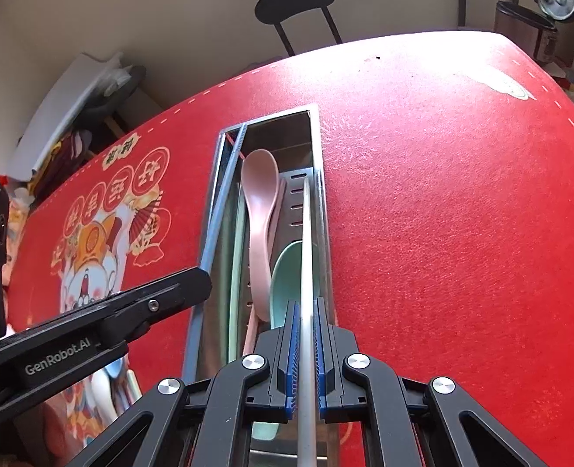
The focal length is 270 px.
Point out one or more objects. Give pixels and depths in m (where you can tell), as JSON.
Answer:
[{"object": "white chopstick", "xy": [307, 239]}, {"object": "mint green spoon", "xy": [288, 273], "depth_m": 0.183}, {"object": "steel cooker", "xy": [528, 29]}, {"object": "steel utensil tray", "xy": [315, 147], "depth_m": 0.198}, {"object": "pink spoon", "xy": [257, 199], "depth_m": 0.229}, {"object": "blue chopstick", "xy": [218, 204]}]

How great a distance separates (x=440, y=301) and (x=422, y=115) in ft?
0.603

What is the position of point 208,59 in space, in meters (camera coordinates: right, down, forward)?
(-0.338, -0.724, 0.922)

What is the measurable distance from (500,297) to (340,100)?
24.9 cm

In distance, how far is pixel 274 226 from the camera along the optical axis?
0.219 metres

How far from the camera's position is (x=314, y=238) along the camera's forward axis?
0.553 feet

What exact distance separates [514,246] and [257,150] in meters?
0.234

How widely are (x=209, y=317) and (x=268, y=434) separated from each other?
96 mm

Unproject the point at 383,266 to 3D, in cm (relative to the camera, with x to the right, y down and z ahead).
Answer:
(6.9, 2.4, 18.5)

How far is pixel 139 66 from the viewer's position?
0.803 metres

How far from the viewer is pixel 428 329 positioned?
0.514 feet

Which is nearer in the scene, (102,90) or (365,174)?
(365,174)

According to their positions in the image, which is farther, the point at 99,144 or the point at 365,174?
the point at 99,144

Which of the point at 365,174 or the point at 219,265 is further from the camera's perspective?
the point at 365,174

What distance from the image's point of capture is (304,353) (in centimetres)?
9.9

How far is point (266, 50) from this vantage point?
93.4 centimetres

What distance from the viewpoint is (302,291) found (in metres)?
0.125

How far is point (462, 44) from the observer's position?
26.3 centimetres
